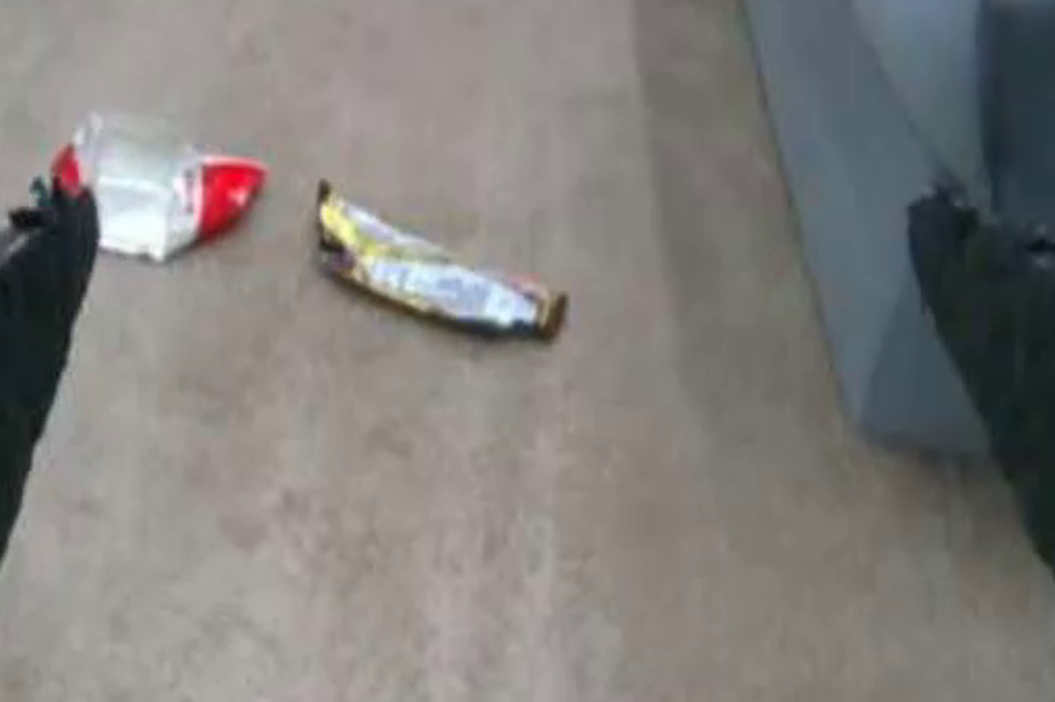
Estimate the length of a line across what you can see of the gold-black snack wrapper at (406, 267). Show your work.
True span: about 19.2 cm
Edges: (316, 224), (551, 336)
Apparent span = sqrt((551 - 316)^2 + (336 - 224)^2) = 260 px
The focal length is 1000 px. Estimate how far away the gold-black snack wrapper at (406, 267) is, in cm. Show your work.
Depth = focal length * true span / apparent span = 1000 * 19.2 / 260 = 73.8 cm
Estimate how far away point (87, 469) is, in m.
0.630
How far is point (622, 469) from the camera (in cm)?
65.9
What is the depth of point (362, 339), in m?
0.725
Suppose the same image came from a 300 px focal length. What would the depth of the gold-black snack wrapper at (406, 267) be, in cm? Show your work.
Depth = focal length * true span / apparent span = 300 * 19.2 / 260 = 22.2 cm
